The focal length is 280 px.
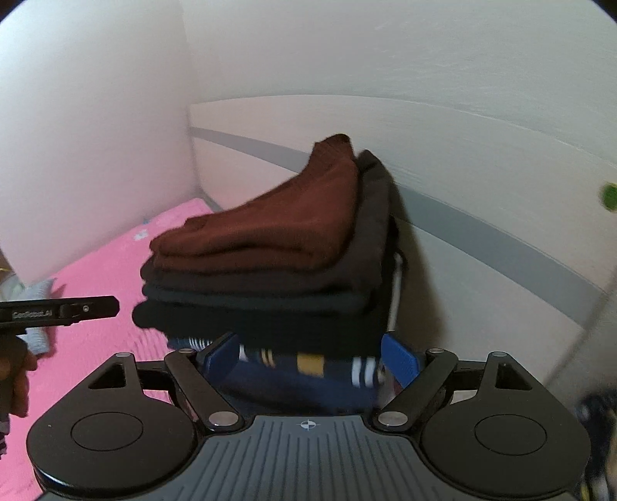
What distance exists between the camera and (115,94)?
0.946m

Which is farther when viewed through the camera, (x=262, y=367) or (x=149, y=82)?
(x=149, y=82)

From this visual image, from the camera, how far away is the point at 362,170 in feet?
1.197

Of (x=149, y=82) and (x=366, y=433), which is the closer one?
(x=366, y=433)

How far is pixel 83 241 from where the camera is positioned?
1197mm

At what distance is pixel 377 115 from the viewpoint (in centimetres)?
35.5

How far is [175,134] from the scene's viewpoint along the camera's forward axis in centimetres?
124.1

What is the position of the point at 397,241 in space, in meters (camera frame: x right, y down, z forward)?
(0.134, -0.034, 0.398)

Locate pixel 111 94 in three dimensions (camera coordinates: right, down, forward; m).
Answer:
(-0.893, -0.789, 0.934)

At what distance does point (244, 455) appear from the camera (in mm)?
45

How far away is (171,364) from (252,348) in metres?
0.241

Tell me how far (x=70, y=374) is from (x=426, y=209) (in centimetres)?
101.4

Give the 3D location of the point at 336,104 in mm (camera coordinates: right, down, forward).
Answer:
(52, -261, 416)

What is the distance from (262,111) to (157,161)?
35.92 inches

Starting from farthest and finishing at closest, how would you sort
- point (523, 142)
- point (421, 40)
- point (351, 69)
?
point (351, 69) > point (421, 40) > point (523, 142)

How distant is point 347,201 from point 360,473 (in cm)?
28.7

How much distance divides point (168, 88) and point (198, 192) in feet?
1.954

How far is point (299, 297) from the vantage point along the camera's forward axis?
259mm

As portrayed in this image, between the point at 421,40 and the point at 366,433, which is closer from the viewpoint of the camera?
the point at 366,433

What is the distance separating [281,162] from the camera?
636 mm

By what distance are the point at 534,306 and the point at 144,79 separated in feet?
5.094

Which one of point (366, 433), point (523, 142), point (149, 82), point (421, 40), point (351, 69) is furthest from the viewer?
point (149, 82)

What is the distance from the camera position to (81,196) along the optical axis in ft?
3.594
